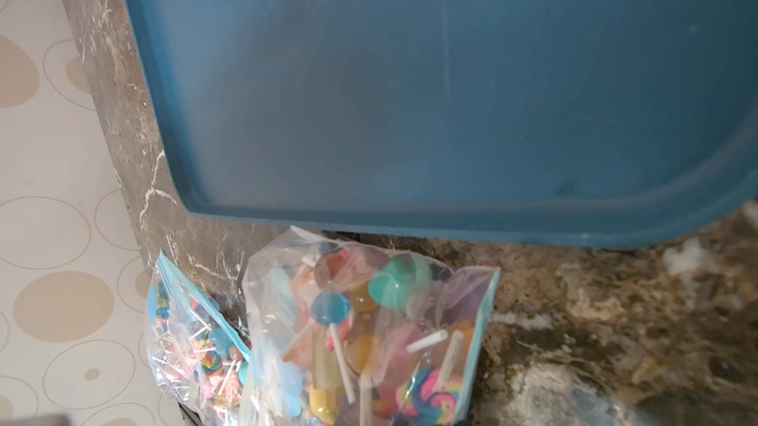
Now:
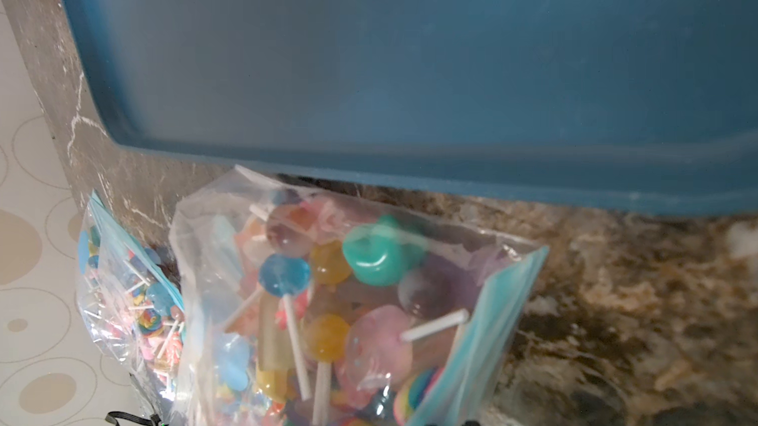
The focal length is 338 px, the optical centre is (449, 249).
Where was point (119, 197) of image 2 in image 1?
[184, 255]
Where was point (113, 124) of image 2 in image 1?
[186, 194]
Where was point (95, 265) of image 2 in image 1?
[162, 315]
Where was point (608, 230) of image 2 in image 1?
[581, 259]
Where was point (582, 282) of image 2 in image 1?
[567, 300]
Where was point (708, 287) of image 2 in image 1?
[657, 298]
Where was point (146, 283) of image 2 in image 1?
[208, 328]
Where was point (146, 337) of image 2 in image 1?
[207, 377]
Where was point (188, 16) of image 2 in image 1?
[255, 114]
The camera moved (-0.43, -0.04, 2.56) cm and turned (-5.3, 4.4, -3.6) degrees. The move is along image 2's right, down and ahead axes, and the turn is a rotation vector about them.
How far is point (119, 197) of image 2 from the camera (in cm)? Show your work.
Match in image 1: (184, 255)
Lens distortion: small
With the camera's turn undone = (184, 255) rotated by (5.3, -4.4, 3.6) degrees = (139, 204)
Disparity in x = 139 - 119 = 20 px
Pixels from centre = 139 - 449 = -310 px
Depth = (focal length * move right - pixels from centre * move ahead) / disparity = (338 * (-0.43) - (-310) * 2.56) / 20 = (-145.34 - (-793.6)) / 20 = 648.26 / 20 = 32.4 cm
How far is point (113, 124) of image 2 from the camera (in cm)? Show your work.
Match in image 1: (186, 194)
Lens distortion: small, but non-square pixels can throw off triangulation
Depth by eye ≈ 23.1 cm
